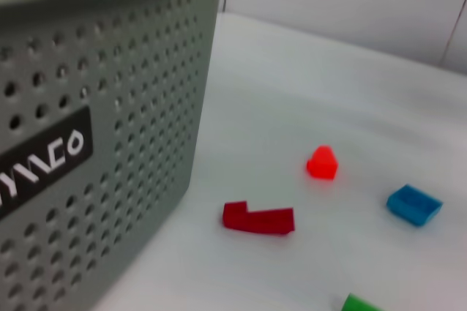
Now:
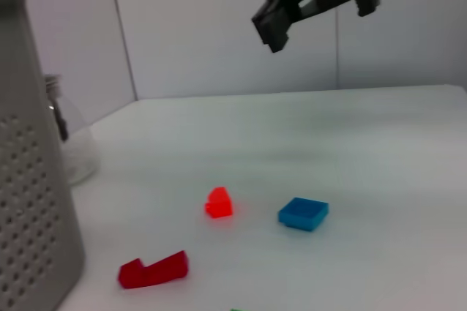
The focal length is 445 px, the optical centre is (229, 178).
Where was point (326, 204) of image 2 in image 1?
[441, 204]
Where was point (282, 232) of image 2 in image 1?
[388, 218]
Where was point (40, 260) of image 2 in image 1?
[167, 180]
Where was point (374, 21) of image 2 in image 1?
out of view
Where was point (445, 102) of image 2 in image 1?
out of view
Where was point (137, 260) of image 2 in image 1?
[244, 203]
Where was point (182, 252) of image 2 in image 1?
[291, 210]
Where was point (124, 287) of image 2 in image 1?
[224, 226]
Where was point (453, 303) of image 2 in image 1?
out of view
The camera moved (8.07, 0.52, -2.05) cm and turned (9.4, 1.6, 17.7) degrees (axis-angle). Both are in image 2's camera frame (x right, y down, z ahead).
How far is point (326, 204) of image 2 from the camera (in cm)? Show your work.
Match in image 1: (441, 204)
Lens distortion: small
Corrected for the turn = (441, 204) rotated by (-9.4, -1.6, -17.7) degrees = (437, 212)
Parallax in x = 437 - 326 = 111 px
Pixels from centre = 437 - 229 = 208 px
Depth = (focal length * move right - pixels from centre * move ahead) / parallax = (445 * 8.07 - 208 * (-2.05)) / 111 = (3591.15 - (-426.4)) / 111 = 4017.55 / 111 = 36.2 cm
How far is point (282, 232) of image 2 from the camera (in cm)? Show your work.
Match in image 1: (388, 218)
Lens distortion: small
Corrected for the turn = (388, 218) rotated by (-9.4, -1.6, -17.7) degrees = (393, 242)
Parallax in x = 393 - 282 = 111 px
Pixels from centre = 393 - 229 = 164 px
Depth = (focal length * move right - pixels from centre * move ahead) / parallax = (445 * 8.07 - 164 * (-2.05)) / 111 = (3591.15 - (-336.2)) / 111 = 3927.35 / 111 = 35.4 cm
